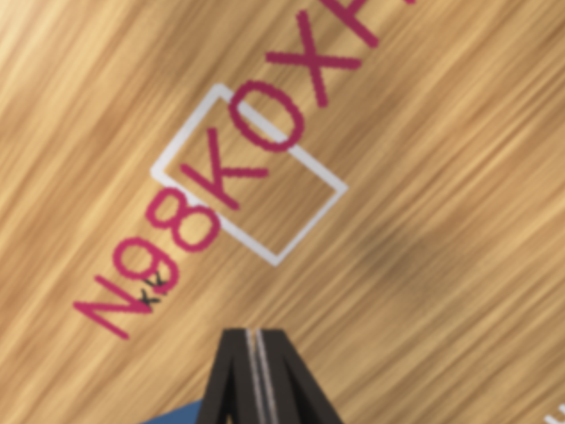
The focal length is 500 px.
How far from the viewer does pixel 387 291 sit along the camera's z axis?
0.608 ft

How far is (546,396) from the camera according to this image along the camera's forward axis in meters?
0.211

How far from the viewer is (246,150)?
161 mm

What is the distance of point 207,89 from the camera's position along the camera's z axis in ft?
0.502

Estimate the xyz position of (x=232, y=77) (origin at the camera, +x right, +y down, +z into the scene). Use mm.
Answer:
(-16, -41, 153)

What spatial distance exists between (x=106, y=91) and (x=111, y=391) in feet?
0.374

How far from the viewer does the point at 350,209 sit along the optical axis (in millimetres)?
173

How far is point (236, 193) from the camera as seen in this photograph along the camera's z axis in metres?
0.165

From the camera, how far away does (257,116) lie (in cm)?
15.8

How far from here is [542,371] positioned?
206 millimetres

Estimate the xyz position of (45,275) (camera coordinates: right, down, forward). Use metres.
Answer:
(-0.084, 0.022, 0.166)

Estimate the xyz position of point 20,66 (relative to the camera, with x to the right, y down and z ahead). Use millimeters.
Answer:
(-79, -44, 143)

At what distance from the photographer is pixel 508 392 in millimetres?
208
